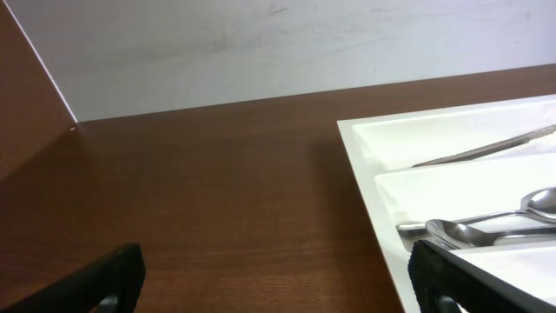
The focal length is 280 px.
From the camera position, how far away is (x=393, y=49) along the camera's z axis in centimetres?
55.3

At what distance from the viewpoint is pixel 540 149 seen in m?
0.352

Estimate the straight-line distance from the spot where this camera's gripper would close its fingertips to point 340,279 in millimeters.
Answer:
186

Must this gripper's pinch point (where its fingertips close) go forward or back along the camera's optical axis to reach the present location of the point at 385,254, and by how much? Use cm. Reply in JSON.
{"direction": "forward", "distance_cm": 11.9}

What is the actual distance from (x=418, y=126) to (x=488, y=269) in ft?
0.691

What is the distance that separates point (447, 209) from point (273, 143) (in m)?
0.262

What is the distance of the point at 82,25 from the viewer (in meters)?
0.550

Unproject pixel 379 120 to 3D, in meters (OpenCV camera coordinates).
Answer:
(0.133, -0.049, 0.373)

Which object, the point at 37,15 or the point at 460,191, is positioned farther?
the point at 37,15

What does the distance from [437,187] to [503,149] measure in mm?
142

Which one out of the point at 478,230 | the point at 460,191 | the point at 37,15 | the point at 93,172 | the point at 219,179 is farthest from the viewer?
the point at 37,15

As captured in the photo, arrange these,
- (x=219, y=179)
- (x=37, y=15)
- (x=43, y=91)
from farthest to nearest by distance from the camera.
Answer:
(x=43, y=91) → (x=37, y=15) → (x=219, y=179)

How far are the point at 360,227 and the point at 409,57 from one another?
0.417m

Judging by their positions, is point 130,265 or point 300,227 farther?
point 300,227

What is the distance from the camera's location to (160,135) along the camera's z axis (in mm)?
547

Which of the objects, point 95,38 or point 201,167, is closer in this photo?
point 201,167

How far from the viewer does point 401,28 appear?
1.743 ft

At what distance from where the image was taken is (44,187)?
452 millimetres

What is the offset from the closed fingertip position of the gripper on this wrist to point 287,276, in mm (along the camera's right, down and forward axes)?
(9, 78, 169)

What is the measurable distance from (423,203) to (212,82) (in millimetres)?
474

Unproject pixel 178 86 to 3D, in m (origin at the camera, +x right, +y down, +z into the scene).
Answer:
(-0.219, -0.154, 0.613)

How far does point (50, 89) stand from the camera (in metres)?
0.607

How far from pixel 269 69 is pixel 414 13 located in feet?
0.957

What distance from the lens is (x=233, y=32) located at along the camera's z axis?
548 mm

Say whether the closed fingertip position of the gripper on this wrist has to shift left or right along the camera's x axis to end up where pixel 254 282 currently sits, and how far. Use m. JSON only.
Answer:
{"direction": "left", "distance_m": 0.022}

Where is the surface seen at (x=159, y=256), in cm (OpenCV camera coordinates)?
(-13.0, 10.7, 30.5)

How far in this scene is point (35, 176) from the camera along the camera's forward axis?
0.490 m
